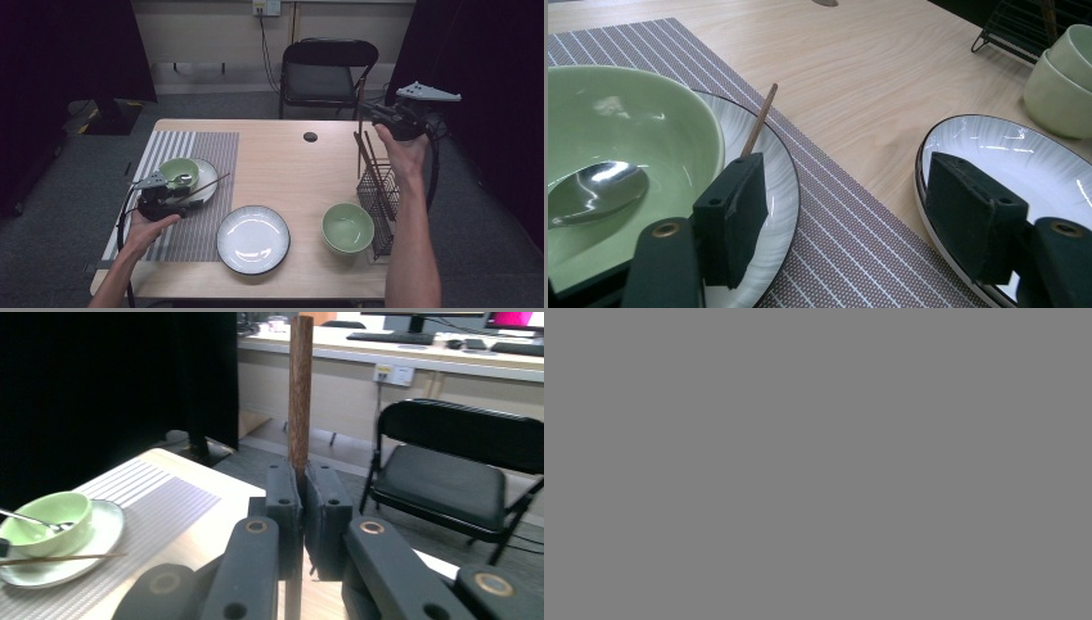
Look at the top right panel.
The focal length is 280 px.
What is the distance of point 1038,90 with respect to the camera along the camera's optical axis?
32.0 centimetres

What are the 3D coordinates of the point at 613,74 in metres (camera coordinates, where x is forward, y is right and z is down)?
(0.145, -0.108, -0.041)

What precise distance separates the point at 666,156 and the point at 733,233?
0.124 metres

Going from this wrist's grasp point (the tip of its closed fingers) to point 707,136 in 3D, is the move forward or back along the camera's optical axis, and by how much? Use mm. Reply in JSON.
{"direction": "forward", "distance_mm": 27}

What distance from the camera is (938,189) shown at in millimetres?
91

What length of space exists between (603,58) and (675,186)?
0.183 m

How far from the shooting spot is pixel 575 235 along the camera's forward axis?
5.61 inches

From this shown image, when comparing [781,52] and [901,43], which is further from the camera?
[901,43]

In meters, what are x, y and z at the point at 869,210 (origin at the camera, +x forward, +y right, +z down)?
(0.207, 0.037, 0.043)

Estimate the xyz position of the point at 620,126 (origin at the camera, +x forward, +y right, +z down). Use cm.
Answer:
(15.6, -11.3, -1.5)

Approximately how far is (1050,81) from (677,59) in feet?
1.310

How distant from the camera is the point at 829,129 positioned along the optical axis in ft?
0.845

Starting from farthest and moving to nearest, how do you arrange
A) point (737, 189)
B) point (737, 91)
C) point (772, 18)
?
point (772, 18) > point (737, 91) > point (737, 189)

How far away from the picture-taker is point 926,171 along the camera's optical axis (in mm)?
199

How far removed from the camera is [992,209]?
0.067m

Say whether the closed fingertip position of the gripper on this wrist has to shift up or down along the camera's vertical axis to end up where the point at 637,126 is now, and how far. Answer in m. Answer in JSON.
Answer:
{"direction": "up", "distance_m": 0.022}

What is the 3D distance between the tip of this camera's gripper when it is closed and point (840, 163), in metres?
0.120

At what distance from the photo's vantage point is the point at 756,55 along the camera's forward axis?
313 mm

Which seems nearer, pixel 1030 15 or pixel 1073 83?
pixel 1073 83

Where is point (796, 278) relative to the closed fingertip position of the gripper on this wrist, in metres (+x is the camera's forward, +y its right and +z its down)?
(0.052, -0.024, 0.068)

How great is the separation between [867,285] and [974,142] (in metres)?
0.163

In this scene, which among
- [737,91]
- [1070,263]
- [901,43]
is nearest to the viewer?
[1070,263]

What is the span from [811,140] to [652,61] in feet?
0.583

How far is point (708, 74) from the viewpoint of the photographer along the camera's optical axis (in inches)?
10.78

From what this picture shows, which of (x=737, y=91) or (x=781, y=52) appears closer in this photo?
(x=737, y=91)

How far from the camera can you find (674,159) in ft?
0.552

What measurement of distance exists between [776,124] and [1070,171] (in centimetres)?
26.0
